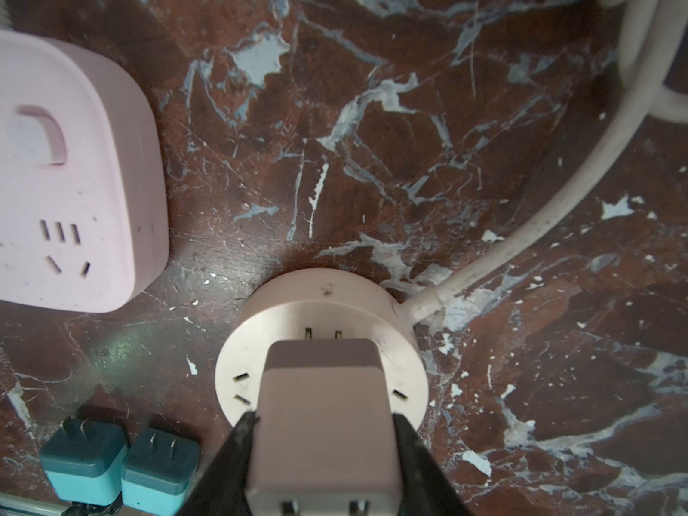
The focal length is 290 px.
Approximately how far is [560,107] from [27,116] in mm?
188

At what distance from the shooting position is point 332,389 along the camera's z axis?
8.7 cm

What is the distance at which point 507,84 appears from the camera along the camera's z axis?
115 millimetres

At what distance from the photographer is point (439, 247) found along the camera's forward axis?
13.9cm

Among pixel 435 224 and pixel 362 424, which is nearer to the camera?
pixel 362 424

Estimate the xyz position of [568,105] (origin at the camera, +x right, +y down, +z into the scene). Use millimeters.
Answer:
(84, -54, 118)

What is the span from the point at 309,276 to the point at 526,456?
0.18 meters

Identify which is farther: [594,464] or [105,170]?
[594,464]

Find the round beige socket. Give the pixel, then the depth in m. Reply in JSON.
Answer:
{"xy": [320, 321], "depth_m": 0.121}

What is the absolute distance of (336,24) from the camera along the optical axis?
107mm

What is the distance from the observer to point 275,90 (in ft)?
0.38

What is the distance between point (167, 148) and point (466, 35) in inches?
4.94

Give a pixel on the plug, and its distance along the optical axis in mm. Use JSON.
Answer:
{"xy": [322, 425], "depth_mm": 79}

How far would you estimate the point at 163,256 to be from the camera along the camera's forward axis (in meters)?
0.13

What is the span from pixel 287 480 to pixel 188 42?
14.2 centimetres

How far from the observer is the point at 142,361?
16.8 centimetres

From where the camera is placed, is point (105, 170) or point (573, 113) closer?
point (105, 170)

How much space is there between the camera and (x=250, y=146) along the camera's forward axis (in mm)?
122

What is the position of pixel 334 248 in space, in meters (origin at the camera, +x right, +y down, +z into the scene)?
(-0.005, -0.004, 0.140)
